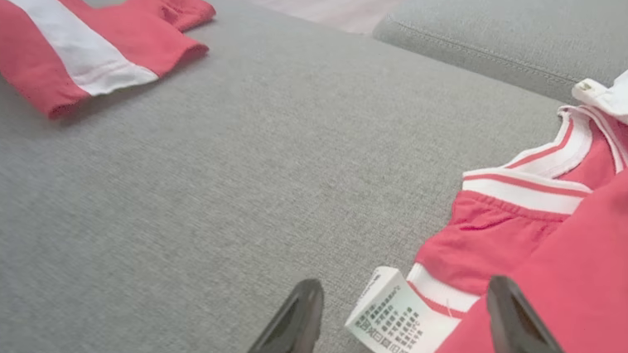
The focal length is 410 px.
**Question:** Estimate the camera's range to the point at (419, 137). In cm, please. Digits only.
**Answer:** 24.1

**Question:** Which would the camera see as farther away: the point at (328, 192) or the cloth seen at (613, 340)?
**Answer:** point at (328, 192)

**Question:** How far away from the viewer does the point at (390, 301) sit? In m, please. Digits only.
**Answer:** 0.131

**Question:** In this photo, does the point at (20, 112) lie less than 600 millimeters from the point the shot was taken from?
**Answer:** yes

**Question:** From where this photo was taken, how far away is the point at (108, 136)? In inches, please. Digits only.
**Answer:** 9.6

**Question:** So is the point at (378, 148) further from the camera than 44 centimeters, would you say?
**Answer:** no

